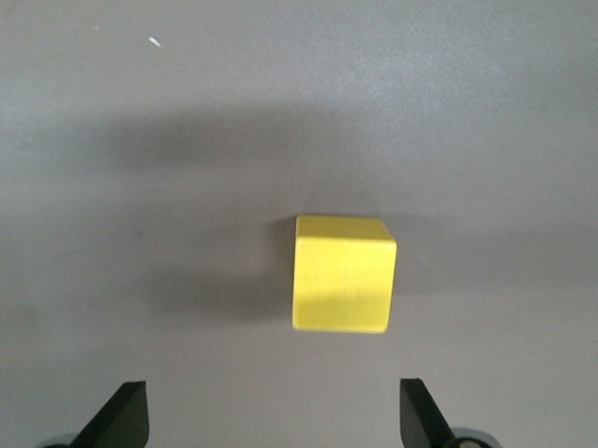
Question: how far behind the block at x=344, y=272, depth-wise, is the spot at x=392, y=438?
Answer: 7.6 cm

Question: How far away from the viewer does the spot at x=249, y=245 sit?
Answer: 25.6 cm

Question: how far is the block at x=344, y=272 from the spot at x=470, y=262 in real life
Answer: 9.2 cm

Question: Distance, the spot at x=316, y=12 to the spot at x=350, y=395?
Answer: 23.1 cm

Question: Estimate the camera's range to the spot at x=316, y=12.
Answer: 22.3 cm

Question: What distance is the spot at x=523, y=395 from the camera at?
Answer: 27.8 cm

